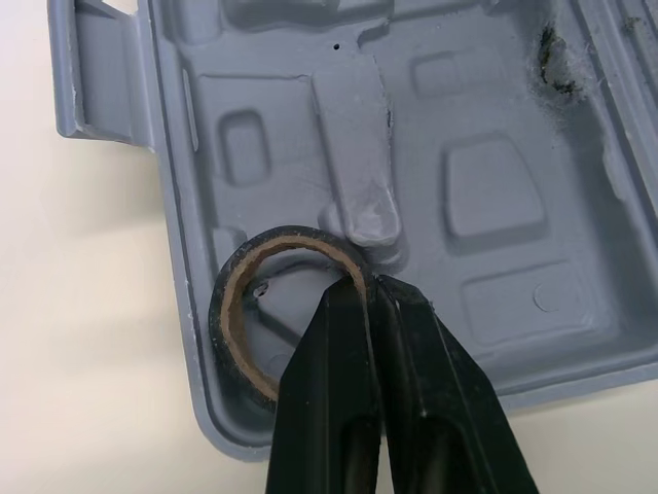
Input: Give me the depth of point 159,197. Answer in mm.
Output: ~122 mm
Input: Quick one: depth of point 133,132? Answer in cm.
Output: ~10.3 cm
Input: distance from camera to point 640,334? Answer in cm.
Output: ~9.9 cm
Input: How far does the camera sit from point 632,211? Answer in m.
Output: ~0.104 m
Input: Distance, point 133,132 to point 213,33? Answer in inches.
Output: ~1.7 in
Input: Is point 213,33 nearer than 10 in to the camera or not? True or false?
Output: true
